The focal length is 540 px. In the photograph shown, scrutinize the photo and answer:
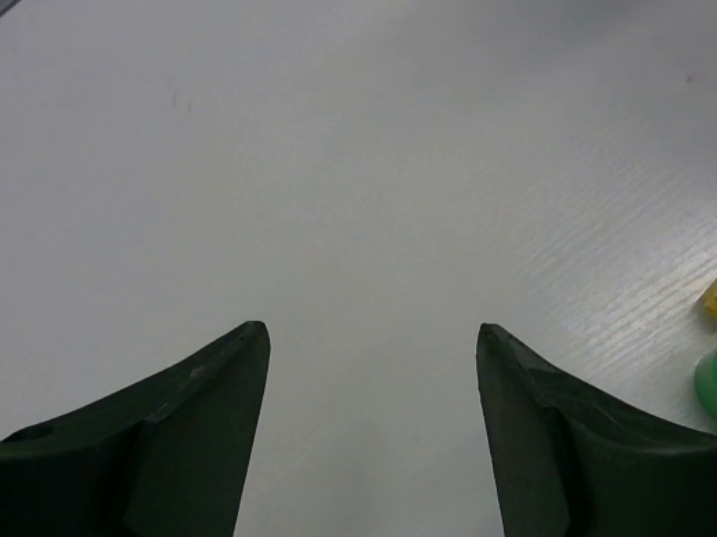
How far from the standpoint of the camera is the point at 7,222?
0.397m

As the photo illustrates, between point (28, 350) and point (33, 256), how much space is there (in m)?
0.066

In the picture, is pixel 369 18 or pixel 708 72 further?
pixel 369 18

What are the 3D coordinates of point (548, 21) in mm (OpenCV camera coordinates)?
(103, -134, 286)

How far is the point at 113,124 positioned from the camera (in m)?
0.388

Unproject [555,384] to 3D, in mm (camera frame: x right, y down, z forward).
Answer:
(35, 21, 94)

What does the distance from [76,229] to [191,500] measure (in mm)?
320

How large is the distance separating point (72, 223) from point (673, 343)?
36.5 centimetres

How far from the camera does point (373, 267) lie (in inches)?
10.99

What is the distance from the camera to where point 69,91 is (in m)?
0.418

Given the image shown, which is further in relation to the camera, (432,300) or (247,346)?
(432,300)

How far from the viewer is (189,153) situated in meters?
0.352

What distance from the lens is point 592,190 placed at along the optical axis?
24.9cm

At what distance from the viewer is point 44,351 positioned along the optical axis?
13.61 inches

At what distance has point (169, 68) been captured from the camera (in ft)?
1.260

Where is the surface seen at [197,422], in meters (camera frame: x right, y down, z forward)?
(-0.030, 0.029, 0.102)

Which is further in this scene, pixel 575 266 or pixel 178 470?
pixel 575 266

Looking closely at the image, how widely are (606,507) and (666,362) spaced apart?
18.7 centimetres

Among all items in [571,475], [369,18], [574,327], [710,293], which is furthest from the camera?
[369,18]

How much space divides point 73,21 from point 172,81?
13.9 cm

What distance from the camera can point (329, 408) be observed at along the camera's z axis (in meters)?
0.264

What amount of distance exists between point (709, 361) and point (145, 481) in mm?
196

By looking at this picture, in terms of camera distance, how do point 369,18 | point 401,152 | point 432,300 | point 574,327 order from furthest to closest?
point 369,18 > point 401,152 > point 432,300 > point 574,327
